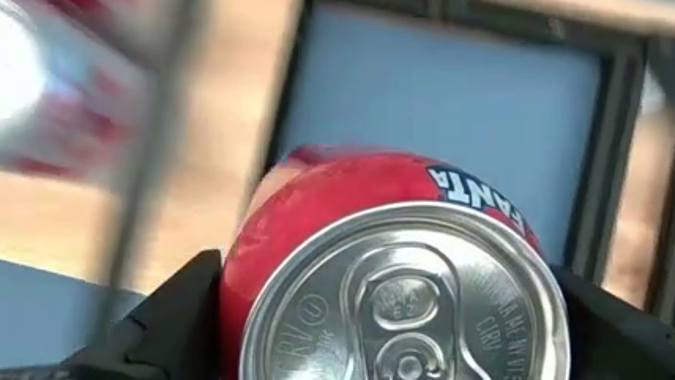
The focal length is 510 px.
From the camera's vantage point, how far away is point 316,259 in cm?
7.6

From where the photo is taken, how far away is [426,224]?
2.99 inches

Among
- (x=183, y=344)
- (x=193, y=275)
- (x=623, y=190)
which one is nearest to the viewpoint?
(x=183, y=344)

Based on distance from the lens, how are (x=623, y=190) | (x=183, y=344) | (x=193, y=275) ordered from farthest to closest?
(x=623, y=190) → (x=193, y=275) → (x=183, y=344)

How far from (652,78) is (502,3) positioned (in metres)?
0.090

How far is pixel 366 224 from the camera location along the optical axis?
0.075 metres

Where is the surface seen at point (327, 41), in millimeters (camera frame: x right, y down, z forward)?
(-6, -89, 310)

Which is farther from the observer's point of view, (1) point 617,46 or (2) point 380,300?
(1) point 617,46

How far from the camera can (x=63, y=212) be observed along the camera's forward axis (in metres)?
0.270

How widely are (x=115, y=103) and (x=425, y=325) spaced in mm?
223

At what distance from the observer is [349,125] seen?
305 millimetres

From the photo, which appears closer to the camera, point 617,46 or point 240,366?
point 240,366

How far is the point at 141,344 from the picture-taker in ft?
0.221

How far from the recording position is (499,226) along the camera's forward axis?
75 millimetres

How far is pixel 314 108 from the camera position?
30.7 cm

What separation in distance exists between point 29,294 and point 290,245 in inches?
11.57

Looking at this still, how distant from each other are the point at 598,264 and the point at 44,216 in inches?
11.59

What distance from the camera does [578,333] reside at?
79 mm

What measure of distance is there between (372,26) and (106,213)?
18.6 cm

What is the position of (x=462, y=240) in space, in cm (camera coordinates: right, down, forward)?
(1.9, 0.8, 7.7)

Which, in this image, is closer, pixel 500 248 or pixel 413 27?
pixel 500 248

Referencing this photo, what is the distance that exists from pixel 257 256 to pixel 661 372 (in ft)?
0.190

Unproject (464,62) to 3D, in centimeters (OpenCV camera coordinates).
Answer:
(7.5, -7.5, 30.3)
